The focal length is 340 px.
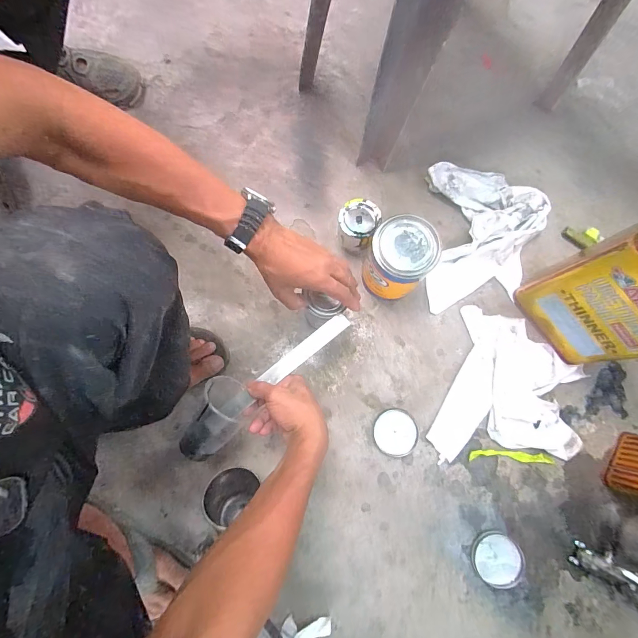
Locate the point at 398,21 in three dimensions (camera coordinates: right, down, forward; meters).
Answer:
(0.109, -0.409, 0.467)

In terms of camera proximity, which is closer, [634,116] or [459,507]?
[459,507]

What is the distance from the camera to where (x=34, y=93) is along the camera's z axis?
25.9cm

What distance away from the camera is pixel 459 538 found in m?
0.55

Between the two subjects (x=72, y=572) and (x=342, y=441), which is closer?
(x=72, y=572)

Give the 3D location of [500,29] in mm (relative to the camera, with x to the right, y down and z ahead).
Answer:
(407, -652, 765)

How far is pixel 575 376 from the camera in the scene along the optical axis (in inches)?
23.03

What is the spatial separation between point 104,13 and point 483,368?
1058 millimetres

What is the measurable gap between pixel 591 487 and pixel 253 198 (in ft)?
2.26

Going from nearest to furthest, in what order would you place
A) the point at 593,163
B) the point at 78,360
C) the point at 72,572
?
the point at 78,360 → the point at 72,572 → the point at 593,163

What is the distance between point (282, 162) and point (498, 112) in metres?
0.48

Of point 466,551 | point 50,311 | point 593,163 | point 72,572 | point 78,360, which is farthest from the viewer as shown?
point 593,163

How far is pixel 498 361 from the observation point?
0.58m

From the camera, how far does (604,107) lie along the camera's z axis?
0.71 meters

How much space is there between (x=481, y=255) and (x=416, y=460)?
1.279 ft

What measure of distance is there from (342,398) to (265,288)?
0.24 m

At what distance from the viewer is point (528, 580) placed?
1.755ft

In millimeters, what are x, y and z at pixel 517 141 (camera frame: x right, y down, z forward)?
(414, -368, 707)

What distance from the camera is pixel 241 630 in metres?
0.27

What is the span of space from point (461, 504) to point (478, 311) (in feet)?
1.07

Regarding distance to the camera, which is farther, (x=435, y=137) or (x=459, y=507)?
(x=435, y=137)

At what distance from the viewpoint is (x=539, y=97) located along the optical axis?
0.72 m

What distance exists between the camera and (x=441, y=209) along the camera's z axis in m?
0.67
